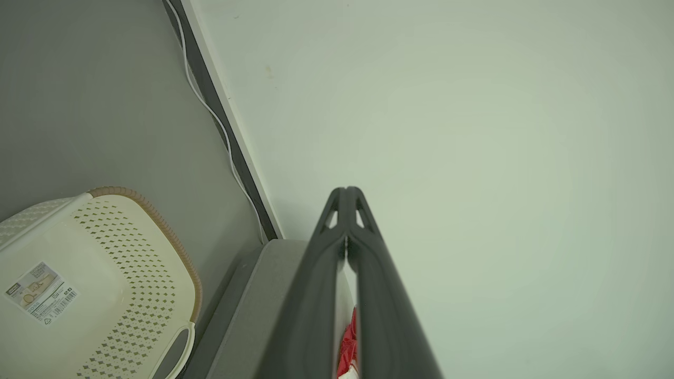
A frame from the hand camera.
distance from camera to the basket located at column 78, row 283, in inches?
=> 15.2
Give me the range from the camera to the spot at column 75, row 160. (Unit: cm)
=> 39.1
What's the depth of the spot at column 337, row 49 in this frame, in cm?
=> 54.9
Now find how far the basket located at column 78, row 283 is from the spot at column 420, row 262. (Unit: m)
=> 0.841
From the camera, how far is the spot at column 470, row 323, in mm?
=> 971
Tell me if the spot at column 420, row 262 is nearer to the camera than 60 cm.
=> No
